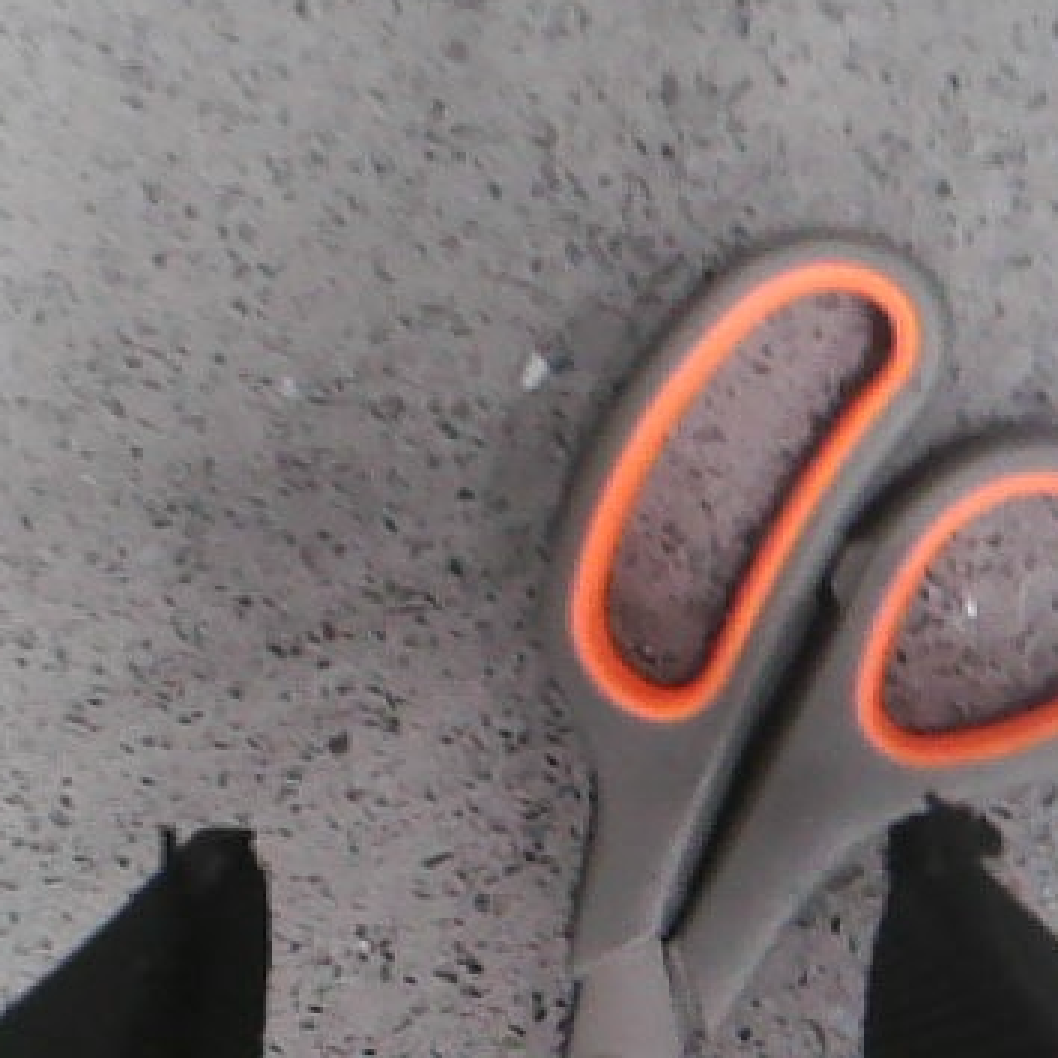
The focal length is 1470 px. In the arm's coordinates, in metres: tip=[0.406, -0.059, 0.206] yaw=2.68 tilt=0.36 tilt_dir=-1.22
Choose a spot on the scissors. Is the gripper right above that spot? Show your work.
Scissors: pixel (742, 775)
Going straight down, the gripper lands at: (723, 707)
Error right in the picture ≈ 0.003 m
Error up in the picture ≈ -0.010 m
Picture right, in the arm's axes = (cos(yaw), sin(yaw)) = (cos(2.68), sin(2.68)) = (-0.895, 0.445)
Picture up, in the arm's axes = (-sin(yaw), cos(yaw)) = (-0.445, -0.895)
Move = error right × picture right + error up × picture up = 0.003 × (-0.895, 0.445) + (-0.010) × (-0.445, -0.895) = (0.002, 0.010) m
Target = tip + move = (0.406, -0.059) + (0.002, 0.010) = (0.408, -0.049) m
Length of the move = √(0.002² + 0.010²) = 0.010 m
Lined up (within 0.02 m)? 0.010 < 0.02, so yes
